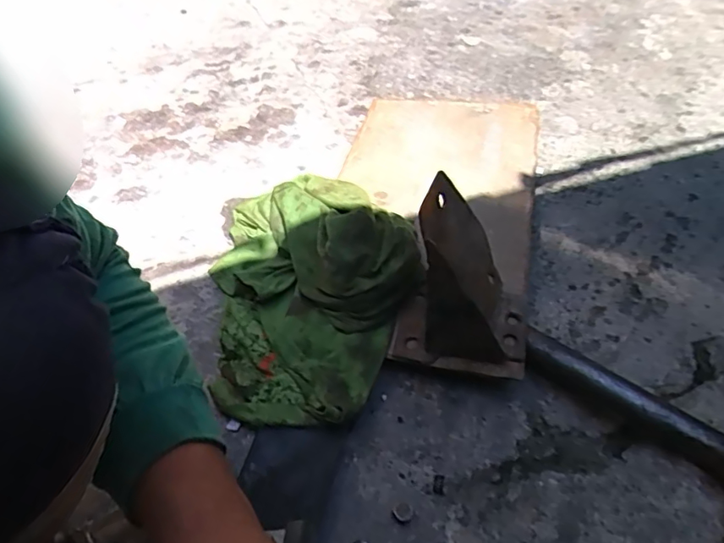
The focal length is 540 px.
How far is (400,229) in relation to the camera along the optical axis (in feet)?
1.969

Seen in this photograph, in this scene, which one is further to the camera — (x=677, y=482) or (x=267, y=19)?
(x=267, y=19)

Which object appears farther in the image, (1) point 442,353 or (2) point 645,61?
(2) point 645,61

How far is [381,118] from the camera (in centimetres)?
88.5

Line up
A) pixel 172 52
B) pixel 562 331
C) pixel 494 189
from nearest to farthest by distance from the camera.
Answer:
pixel 562 331 → pixel 494 189 → pixel 172 52

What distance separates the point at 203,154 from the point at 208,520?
659 mm

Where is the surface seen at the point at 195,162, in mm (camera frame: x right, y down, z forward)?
(-246, -160, 784)

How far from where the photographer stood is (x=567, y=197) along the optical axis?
797mm

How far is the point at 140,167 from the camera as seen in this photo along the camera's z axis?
76.9cm

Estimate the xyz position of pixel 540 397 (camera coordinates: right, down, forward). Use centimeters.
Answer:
(18.2, 12.9, 56.0)

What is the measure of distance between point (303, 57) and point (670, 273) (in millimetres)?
720

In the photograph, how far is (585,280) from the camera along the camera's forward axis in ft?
2.237

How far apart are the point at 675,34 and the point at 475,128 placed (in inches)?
29.23

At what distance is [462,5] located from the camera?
122.3 centimetres

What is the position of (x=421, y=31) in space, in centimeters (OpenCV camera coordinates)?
(12.4, -50.4, 113.5)

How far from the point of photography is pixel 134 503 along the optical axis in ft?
0.821

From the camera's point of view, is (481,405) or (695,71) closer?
(481,405)

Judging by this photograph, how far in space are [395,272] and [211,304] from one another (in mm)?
217

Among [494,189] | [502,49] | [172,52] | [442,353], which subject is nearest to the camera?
[442,353]

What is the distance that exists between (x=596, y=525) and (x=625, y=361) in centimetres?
20.8

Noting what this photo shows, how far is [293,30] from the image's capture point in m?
1.072

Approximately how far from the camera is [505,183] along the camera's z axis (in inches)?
29.06

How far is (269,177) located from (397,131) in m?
0.225
